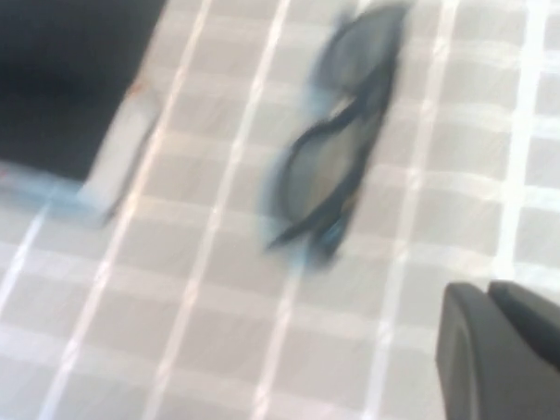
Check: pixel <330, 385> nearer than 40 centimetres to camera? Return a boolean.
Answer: true
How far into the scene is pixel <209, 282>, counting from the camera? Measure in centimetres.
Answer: Estimated at 28.2 centimetres.
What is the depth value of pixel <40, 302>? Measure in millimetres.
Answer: Its depth is about 285 millimetres.
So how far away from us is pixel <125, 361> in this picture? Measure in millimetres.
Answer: Close to 267 millimetres.
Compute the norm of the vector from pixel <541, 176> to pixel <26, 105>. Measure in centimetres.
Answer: About 26.8 centimetres apart.
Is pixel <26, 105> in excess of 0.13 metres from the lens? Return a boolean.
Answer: true
